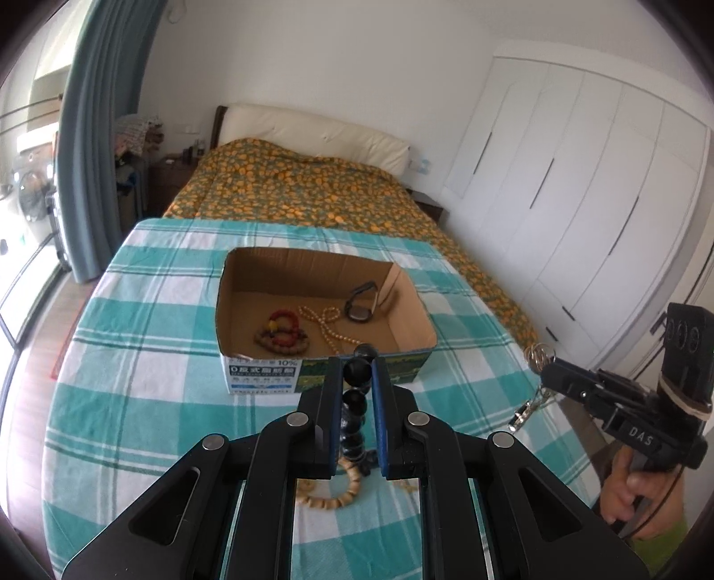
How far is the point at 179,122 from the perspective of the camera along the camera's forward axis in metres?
1.619

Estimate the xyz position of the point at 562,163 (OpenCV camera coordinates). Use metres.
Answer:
(1.598, -1.010, 1.481)

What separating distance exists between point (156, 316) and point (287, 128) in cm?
203.6

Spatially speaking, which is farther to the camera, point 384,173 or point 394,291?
point 384,173

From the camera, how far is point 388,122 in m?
2.183

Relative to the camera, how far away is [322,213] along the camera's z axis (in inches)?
60.88

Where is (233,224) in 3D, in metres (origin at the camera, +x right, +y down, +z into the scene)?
(-0.302, -0.177, 0.627)

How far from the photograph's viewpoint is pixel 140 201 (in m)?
1.619

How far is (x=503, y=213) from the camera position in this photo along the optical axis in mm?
2099

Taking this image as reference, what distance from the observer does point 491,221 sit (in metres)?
2.229

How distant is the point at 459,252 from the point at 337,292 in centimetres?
140.4

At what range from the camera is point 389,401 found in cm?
8.7

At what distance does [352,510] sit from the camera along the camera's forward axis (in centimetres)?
23.6

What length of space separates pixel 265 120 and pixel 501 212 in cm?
212.2

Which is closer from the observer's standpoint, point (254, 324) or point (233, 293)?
point (254, 324)

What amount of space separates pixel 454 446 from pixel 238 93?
8.215 feet

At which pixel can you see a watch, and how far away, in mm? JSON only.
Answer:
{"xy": [361, 307], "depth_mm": 493}
